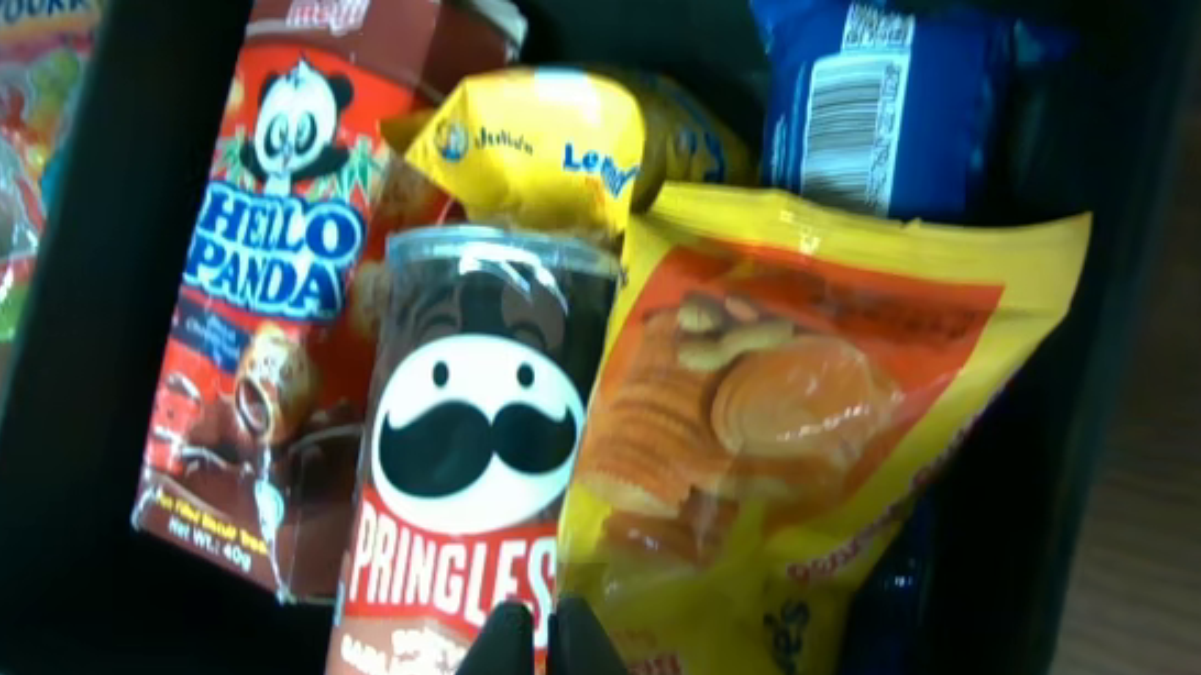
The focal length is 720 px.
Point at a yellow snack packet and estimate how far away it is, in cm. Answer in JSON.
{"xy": [825, 330], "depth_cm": 10.0}
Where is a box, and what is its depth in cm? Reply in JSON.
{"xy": [146, 647], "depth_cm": 16.6}
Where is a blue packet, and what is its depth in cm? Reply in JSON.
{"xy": [894, 80], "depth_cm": 12.6}
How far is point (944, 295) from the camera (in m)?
0.098
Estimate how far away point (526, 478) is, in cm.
12.2
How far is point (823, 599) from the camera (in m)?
0.107
